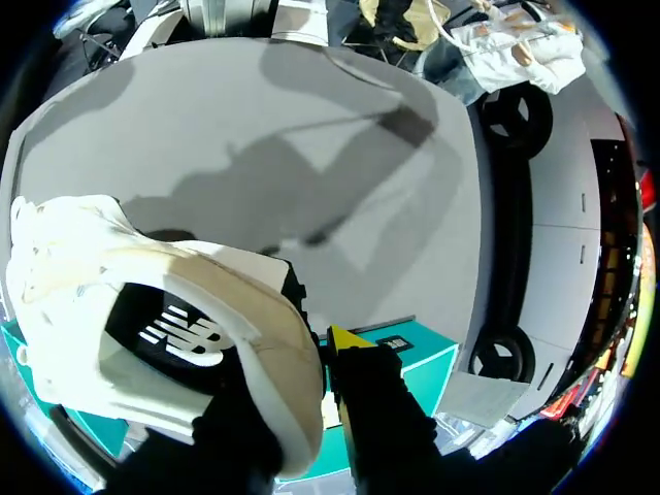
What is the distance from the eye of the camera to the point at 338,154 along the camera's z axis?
363 millimetres

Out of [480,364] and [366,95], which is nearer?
[366,95]

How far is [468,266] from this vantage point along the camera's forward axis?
0.512m

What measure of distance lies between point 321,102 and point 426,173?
0.896 ft

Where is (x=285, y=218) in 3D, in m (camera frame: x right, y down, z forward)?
(-0.060, -0.046, 0.344)

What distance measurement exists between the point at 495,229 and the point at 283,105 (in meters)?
2.288

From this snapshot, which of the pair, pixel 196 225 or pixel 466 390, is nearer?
pixel 196 225

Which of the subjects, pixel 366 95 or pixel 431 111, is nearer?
pixel 366 95

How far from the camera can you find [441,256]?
467 mm

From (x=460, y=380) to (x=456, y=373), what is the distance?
59 millimetres

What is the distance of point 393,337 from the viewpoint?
37.5 cm

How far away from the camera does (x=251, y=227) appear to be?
0.327 m

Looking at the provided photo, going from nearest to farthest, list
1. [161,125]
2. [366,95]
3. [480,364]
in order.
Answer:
[161,125], [366,95], [480,364]

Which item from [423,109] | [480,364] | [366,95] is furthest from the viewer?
[480,364]

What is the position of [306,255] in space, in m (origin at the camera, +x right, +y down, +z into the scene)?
(-0.027, 0.014, 0.360)

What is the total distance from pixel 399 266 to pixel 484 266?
1.886 metres

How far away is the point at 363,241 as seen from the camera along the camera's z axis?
15.47 inches

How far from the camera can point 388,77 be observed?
0.384 m

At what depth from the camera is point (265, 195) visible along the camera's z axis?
330 mm

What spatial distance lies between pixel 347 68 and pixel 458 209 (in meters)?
0.432

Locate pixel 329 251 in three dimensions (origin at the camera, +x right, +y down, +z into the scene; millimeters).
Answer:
(11, 7, 373)

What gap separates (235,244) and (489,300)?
247.3 cm

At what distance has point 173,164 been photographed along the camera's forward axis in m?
0.274
